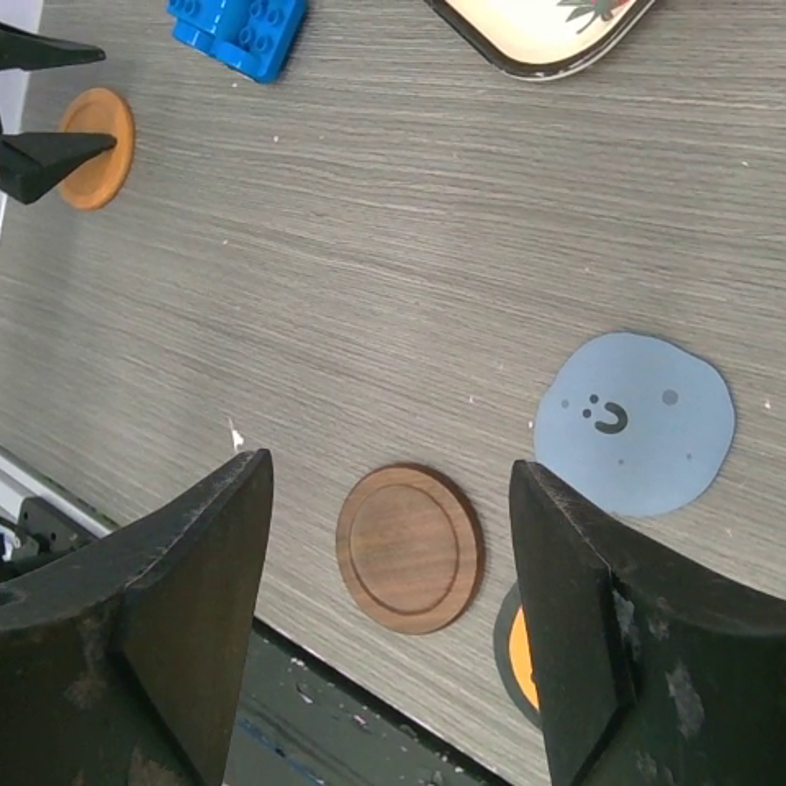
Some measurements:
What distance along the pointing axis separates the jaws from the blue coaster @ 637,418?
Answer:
11.2 centimetres.
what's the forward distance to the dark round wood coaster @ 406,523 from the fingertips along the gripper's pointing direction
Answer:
10.4 centimetres.
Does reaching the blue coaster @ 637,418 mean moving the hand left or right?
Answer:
Right.
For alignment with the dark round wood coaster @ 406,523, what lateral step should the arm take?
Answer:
0.7 centimetres to the right.
